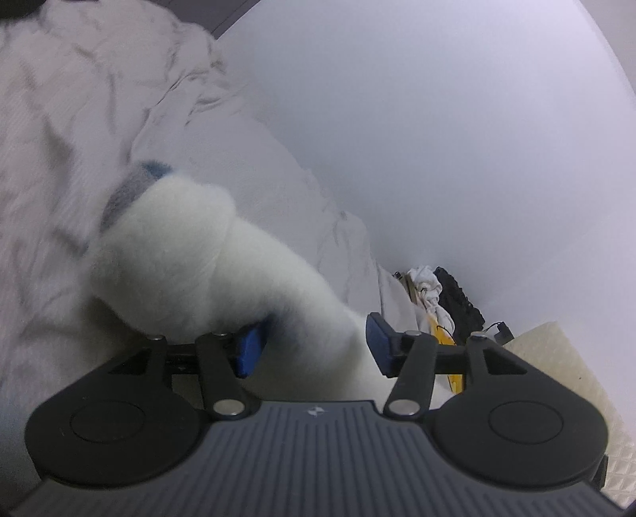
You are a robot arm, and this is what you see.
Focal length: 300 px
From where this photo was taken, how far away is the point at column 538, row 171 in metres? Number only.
1.22
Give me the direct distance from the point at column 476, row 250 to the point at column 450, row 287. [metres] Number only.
0.26
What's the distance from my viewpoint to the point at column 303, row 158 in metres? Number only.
1.43
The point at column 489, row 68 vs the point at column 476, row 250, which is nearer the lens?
point at column 489, row 68
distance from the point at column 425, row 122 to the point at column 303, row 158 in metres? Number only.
0.63
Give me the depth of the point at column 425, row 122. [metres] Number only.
1.28
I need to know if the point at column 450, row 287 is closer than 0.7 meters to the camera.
No
